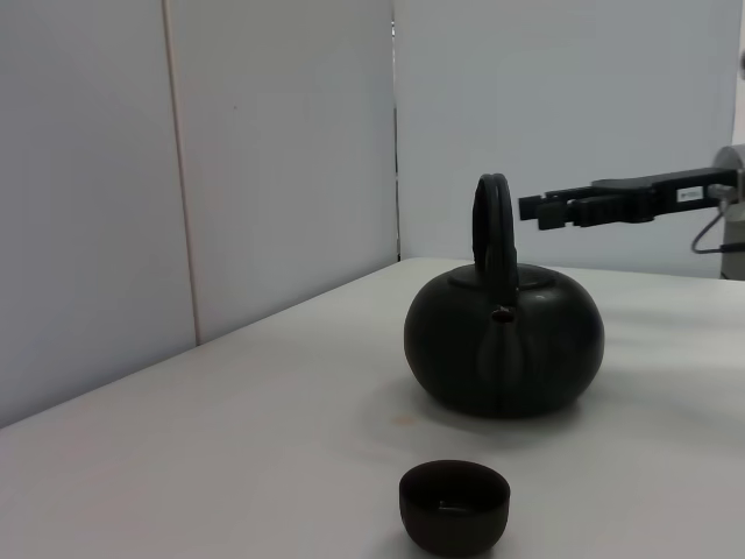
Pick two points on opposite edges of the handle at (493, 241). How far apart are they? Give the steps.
True span ≈ 8.5 cm
Edges: (487, 174), (499, 303)
Apparent span = √((499 - 487)² + (303 - 174)²) = 130 px
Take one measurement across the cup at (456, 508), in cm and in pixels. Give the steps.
True span ≈ 4.9 cm
Edges: (399, 508), (508, 508)
Apparent span = 508 - 399 = 109 px
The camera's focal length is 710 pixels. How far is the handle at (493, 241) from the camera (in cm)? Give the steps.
Distance from the camera = focal length × true span / apparent span = 710 × 8.5 / 130 = 46.4 cm
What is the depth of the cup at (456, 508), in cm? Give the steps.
Distance from the camera = focal length × true span / apparent span = 710 × 4.9 / 109 = 31.9 cm
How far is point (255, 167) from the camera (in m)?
0.702
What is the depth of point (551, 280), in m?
0.459
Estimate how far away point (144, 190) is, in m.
0.585
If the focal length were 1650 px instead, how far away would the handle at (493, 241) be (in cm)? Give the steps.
Distance from the camera = focal length × true span / apparent span = 1650 × 8.5 / 130 = 107.9 cm
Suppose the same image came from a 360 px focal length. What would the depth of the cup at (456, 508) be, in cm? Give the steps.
Distance from the camera = focal length × true span / apparent span = 360 × 4.9 / 109 = 16.2 cm
